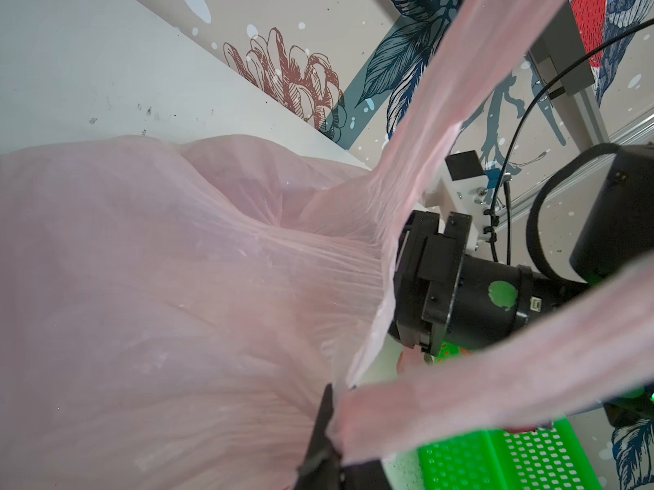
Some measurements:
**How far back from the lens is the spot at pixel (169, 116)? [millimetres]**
338 millimetres

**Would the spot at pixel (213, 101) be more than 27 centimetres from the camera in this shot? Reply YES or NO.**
YES

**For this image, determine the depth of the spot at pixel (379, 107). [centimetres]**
59.3 centimetres

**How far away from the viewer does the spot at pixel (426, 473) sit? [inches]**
11.6 inches

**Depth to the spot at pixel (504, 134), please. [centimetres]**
67.8 centimetres

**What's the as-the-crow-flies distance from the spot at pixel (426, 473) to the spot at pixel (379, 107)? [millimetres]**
591 millimetres

